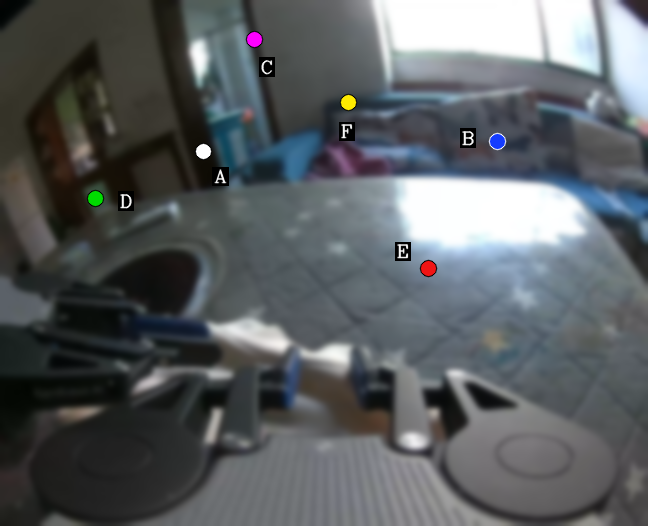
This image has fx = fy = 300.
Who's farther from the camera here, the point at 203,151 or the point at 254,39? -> The point at 203,151.
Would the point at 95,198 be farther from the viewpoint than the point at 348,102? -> Yes.
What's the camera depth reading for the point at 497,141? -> Around 1.31 metres.
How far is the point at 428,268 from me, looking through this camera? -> Around 0.27 metres.
